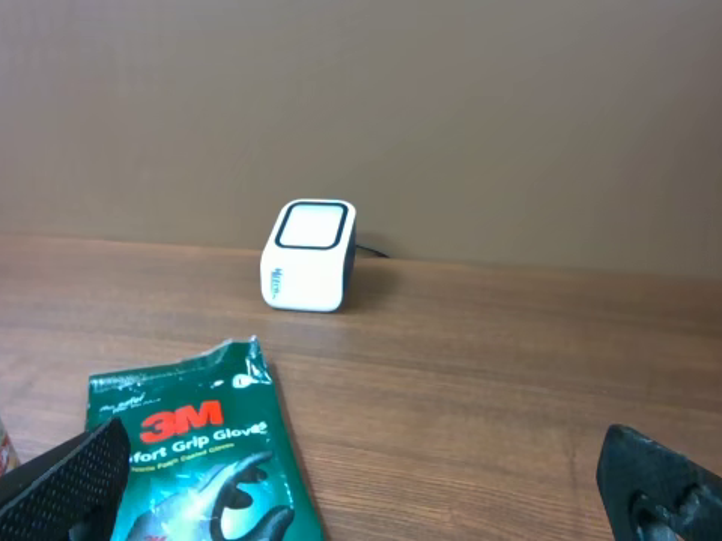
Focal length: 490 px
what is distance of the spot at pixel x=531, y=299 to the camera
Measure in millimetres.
534 millimetres.

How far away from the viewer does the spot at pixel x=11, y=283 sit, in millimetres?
607 millimetres.

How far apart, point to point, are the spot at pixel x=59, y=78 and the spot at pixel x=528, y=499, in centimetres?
71.9 centimetres.

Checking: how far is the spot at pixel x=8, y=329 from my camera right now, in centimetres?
50.5 centimetres.

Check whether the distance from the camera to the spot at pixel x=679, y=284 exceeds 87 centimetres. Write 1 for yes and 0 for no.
0

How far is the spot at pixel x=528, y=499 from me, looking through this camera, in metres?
0.302 metres.

